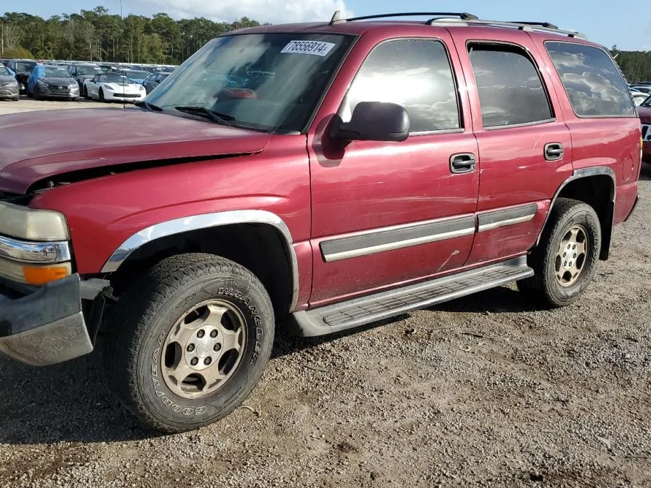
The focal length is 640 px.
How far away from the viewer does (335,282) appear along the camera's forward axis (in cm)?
344

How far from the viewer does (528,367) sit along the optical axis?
3.98 metres

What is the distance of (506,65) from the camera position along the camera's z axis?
14.1 feet

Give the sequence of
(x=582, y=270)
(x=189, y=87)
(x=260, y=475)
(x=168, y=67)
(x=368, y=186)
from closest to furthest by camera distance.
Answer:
(x=260, y=475) → (x=368, y=186) → (x=189, y=87) → (x=582, y=270) → (x=168, y=67)

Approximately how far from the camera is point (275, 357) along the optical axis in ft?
12.7

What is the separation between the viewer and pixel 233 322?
10.1ft

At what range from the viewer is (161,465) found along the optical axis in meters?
2.76

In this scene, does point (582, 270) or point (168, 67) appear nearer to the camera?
point (582, 270)

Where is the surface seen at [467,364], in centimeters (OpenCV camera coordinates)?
(86, 73, 397)

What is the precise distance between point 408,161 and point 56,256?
1920 mm

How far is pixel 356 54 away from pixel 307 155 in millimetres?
701

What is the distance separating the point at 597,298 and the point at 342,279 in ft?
9.20

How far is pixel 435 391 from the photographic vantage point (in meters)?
3.60

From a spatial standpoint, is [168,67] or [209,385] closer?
[209,385]

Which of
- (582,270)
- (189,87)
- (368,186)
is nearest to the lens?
(368,186)

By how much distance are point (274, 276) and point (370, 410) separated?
0.85m

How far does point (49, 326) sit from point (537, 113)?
135 inches

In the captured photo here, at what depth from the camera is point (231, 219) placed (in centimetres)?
288

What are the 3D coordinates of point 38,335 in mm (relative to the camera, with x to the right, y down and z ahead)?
(-1146, 366, 2524)

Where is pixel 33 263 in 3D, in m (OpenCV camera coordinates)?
(-1.18, 0.08, 2.54)

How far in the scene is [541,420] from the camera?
11.0 ft

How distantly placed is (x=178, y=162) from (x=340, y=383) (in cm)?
157
